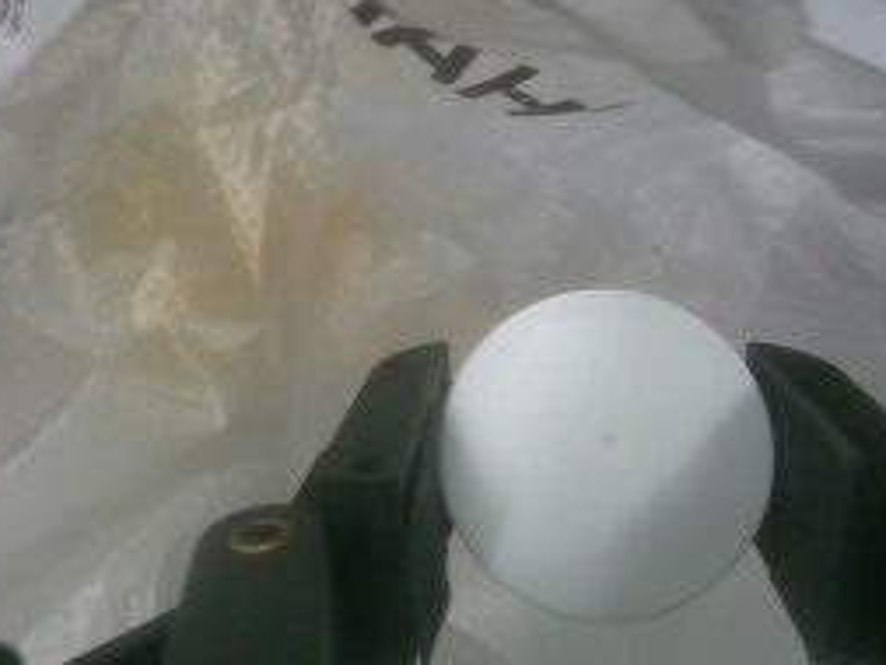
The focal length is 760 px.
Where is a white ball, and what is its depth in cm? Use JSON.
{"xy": [607, 449], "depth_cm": 7.7}
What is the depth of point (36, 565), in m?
0.145
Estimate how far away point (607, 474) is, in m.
0.076
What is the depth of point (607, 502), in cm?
7.5
